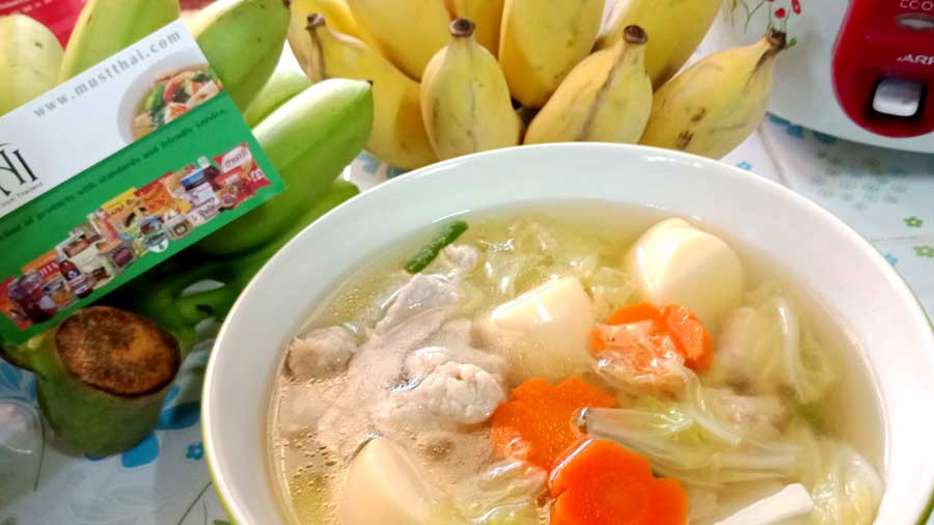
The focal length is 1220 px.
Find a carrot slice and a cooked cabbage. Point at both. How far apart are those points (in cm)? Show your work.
Carrot slice: pixel (543, 419), depth ~ 35.6 cm
Cooked cabbage: pixel (696, 442), depth ~ 34.9 cm
Gap in the image plane ~ 4.4 cm
Depth gap = 35.6 - 34.9 = 0.7 cm
Total distance = sqrt(gap in the image plane**2 + depth gap**2) = sqrt(4.4**2 + 0.7**2) = 4.5 cm
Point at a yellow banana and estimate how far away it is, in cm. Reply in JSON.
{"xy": [387, 94], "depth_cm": 45.0}
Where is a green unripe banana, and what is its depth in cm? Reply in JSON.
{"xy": [302, 158], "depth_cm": 41.0}
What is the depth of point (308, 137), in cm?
41.1
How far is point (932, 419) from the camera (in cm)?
32.2
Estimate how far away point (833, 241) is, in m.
0.369
